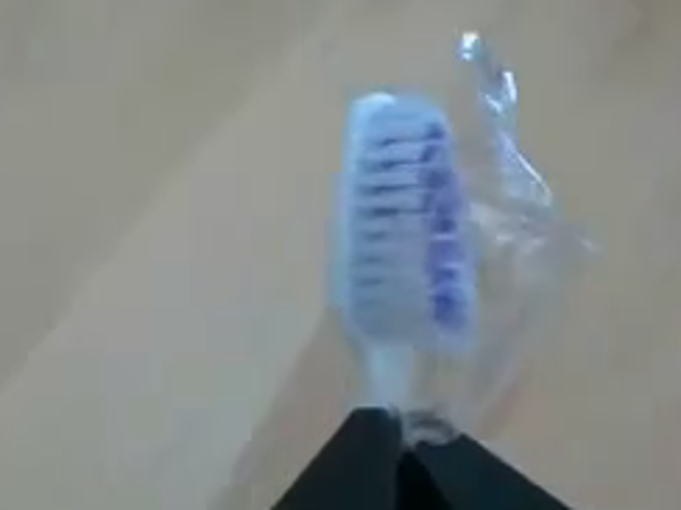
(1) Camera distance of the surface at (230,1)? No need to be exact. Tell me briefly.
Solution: Approximately 26 centimeters.
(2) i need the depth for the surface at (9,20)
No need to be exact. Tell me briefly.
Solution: Roughly 22 centimeters.
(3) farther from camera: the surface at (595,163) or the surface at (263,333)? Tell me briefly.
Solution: The surface at (595,163), I'd say.
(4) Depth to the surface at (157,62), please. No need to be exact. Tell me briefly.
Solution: Depth: 23 centimeters.
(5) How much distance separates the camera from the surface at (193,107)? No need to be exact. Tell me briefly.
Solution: It's roughly 23 centimeters from the lens.
